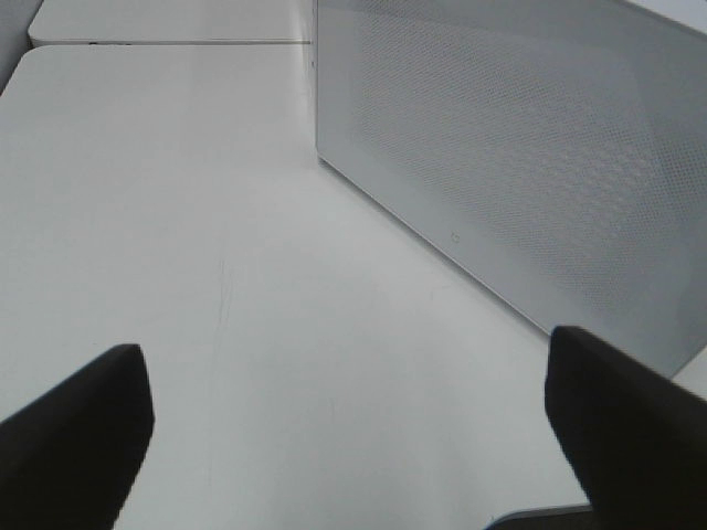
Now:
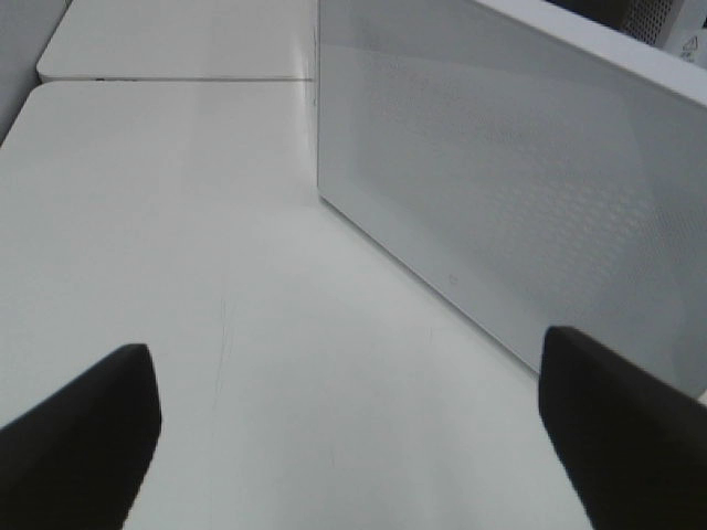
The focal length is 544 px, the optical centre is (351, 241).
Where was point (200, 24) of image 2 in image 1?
out of view
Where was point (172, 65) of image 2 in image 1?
[167, 28]
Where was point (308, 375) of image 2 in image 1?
[308, 337]
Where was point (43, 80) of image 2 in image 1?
[35, 44]
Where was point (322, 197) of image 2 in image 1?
[321, 158]
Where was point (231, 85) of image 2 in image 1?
[227, 48]
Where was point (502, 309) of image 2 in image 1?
[503, 269]
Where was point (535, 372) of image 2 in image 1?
[536, 332]
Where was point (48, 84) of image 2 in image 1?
[39, 48]
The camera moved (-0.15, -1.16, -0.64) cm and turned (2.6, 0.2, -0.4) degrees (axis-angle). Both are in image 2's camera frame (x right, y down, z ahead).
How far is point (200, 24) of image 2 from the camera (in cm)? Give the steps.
In image 1: out of view, so can't triangulate
Depth by eye ~ 81.1 cm
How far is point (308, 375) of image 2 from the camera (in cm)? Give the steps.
In image 1: (308, 337)
Lens distortion: small
Corrected for the turn = (308, 337) rotated by (-2.6, -0.2, 0.4) degrees = (305, 362)
Disparity in y = 362 - 375 = -13 px
Pixels from centre = 362 - 241 = 121 px
Depth = (focal length * move down - pixels from centre * move ahead) / disparity = (544 * (-1.16) - 121 * (-0.64)) / (-13) = (-631.04 - (-77.44)) / (-13) = -553.6 / (-13) = 42.6 cm
